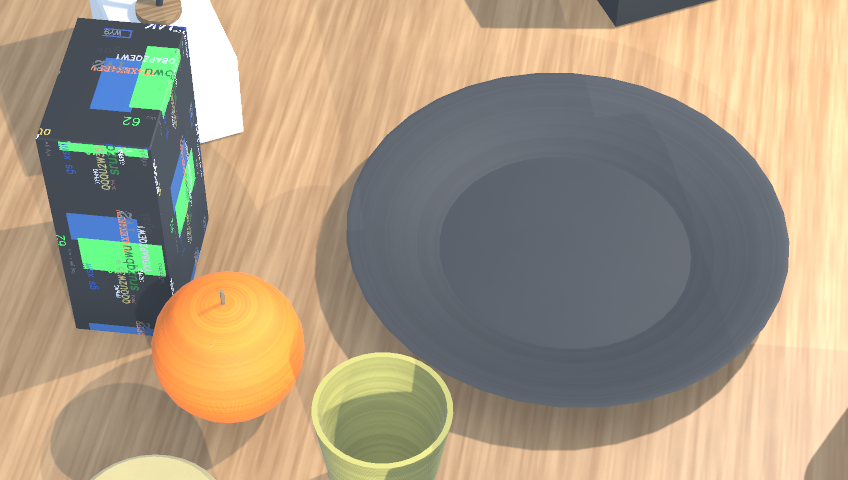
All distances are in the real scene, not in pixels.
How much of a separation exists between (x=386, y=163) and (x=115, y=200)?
0.209 m

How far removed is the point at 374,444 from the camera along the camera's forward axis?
99.0 cm

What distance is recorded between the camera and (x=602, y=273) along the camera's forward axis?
1082 millimetres

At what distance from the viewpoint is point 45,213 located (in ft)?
3.650

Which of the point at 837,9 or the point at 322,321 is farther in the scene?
the point at 837,9

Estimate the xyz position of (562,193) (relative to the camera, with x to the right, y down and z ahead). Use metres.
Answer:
(0.086, -0.029, 1.123)

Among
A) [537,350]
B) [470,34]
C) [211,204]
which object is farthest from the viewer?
[470,34]

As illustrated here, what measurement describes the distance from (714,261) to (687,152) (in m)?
0.084

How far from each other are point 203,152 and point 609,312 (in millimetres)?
280

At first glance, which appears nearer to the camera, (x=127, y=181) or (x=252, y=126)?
(x=127, y=181)

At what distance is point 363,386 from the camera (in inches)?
37.71

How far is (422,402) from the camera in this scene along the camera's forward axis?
0.957m

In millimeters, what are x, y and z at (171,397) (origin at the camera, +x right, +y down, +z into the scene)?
(-138, 86, 988)

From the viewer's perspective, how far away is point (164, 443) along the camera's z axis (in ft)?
3.293

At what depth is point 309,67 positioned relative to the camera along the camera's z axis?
1199mm

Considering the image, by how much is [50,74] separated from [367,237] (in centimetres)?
26.4

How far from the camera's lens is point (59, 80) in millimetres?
961
